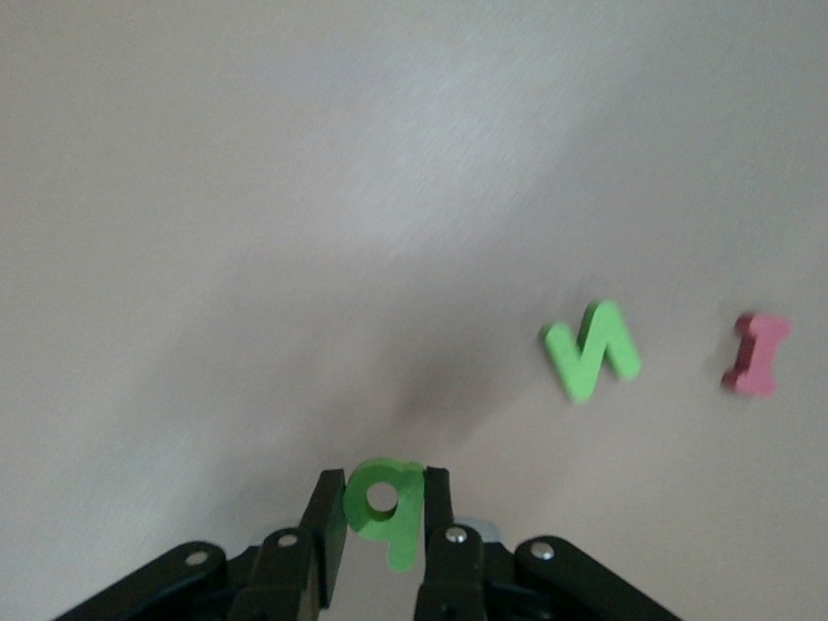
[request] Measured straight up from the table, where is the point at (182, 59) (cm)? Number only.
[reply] 0.0
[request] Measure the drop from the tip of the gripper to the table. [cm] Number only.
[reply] 3.7
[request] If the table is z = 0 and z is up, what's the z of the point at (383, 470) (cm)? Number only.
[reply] 5.0
